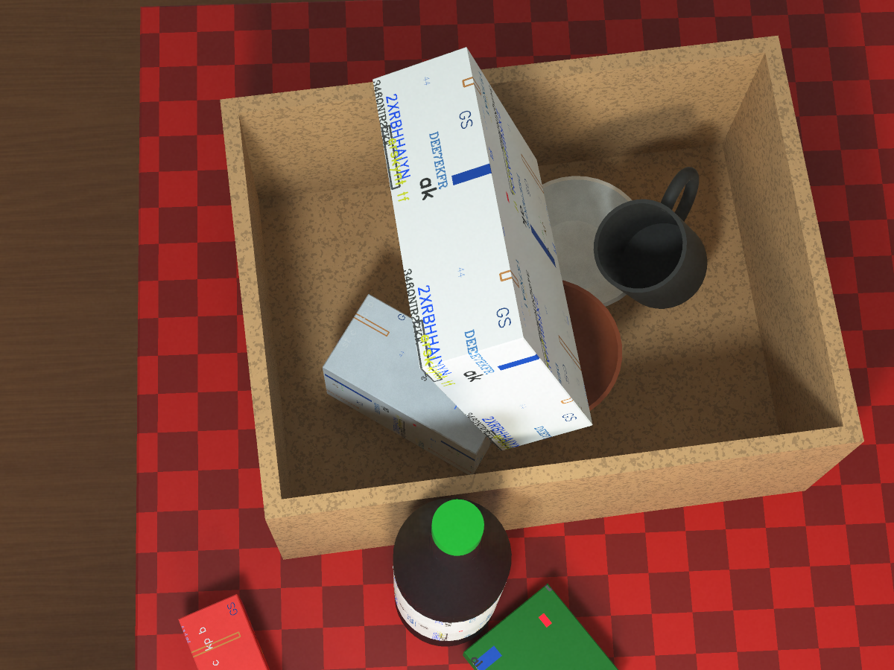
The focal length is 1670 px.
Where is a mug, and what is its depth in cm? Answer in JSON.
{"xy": [653, 247], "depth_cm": 127.0}
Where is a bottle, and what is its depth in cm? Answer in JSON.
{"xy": [449, 570], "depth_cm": 101.3}
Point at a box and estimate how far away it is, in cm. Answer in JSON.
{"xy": [399, 387], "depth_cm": 120.4}
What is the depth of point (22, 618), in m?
1.996
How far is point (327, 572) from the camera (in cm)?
124.6
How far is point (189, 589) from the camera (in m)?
1.240
